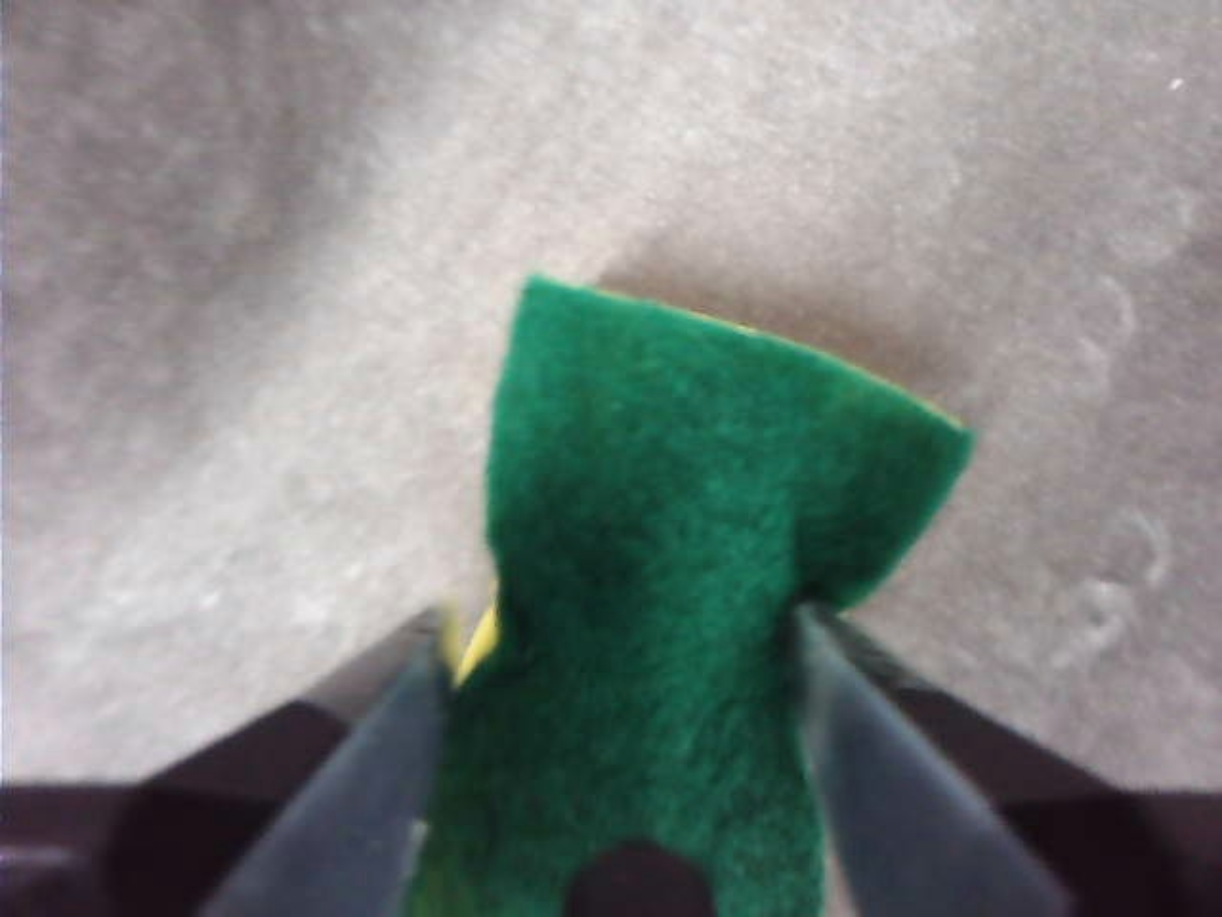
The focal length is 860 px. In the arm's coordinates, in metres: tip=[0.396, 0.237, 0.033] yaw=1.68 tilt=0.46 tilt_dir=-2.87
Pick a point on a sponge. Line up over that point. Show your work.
Sponge: pixel (669, 633)
Going straight down, the gripper lands at: (625, 622)
Error right in the image ≈ 0.007 m
Error up in the image ≈ 0.000 m
Image right, in the arm's axes = (cos(yaw), sin(yaw)) = (cos(1.68), sin(1.68)) = (-0.109, 0.994)
Image up, in the arm's axes = (-sin(yaw), cos(yaw)) = (-0.994, -0.109)
Move = error right × image right + error up × image up = 0.007 × (-0.109, 0.994) + 0.000 × (-0.994, -0.109) = (-0.001, 0.007) m
New position = tip + move = (0.396, 0.237) + (-0.001, 0.007) = (0.395, 0.244) m
Length of the move = √((-0.001)² + 0.007²) = 0.007 m
Lined up before moving (within 0.02 m)? 0.007 < 0.02, so yes
